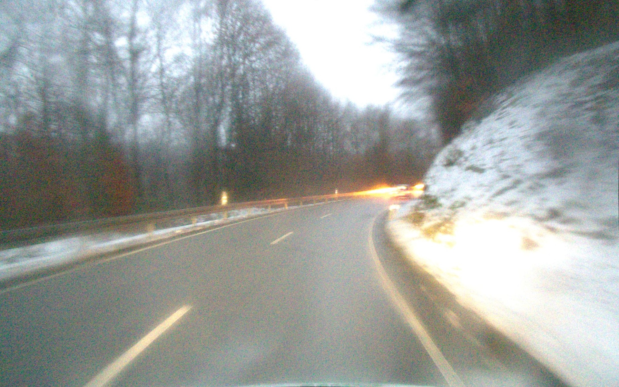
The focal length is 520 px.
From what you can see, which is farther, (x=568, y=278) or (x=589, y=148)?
(x=589, y=148)

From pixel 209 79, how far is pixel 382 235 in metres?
18.3

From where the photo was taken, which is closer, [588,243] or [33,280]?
[33,280]

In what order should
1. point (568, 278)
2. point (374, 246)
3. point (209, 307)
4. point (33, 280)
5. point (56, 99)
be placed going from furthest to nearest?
1. point (56, 99)
2. point (374, 246)
3. point (33, 280)
4. point (568, 278)
5. point (209, 307)

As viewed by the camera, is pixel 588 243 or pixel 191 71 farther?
pixel 191 71

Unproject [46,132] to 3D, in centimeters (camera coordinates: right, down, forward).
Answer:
(-914, -188, 1776)

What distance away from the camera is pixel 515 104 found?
14.4 m

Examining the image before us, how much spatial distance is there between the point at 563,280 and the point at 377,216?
1986 centimetres

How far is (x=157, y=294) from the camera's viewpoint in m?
7.47

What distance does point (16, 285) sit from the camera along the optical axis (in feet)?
26.3

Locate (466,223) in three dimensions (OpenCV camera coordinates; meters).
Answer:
(3.21, 0.66, 11.03)

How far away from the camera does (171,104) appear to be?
28497 mm

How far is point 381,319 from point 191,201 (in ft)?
93.4

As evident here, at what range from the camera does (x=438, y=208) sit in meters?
13.7

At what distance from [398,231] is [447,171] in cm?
240

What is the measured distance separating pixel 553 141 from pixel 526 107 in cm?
197

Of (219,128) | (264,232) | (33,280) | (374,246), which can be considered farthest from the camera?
(219,128)

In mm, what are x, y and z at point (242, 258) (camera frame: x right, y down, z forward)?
(-1580, 1436, 11445)

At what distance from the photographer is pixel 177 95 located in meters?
28.2

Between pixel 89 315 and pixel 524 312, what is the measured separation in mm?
5253

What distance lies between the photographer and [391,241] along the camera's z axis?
15.7 m

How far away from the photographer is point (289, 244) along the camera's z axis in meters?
14.6

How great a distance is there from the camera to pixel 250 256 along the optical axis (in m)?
11.7
